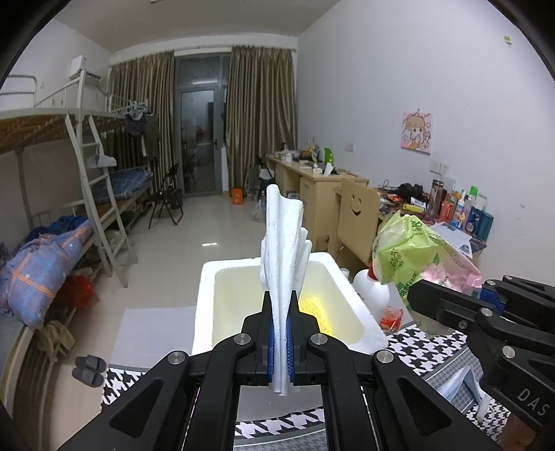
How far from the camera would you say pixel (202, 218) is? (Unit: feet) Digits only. 9.0
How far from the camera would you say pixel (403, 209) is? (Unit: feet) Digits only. 3.5
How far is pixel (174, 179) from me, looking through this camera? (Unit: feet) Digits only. 10.7
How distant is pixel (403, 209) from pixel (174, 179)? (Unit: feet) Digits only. 11.3
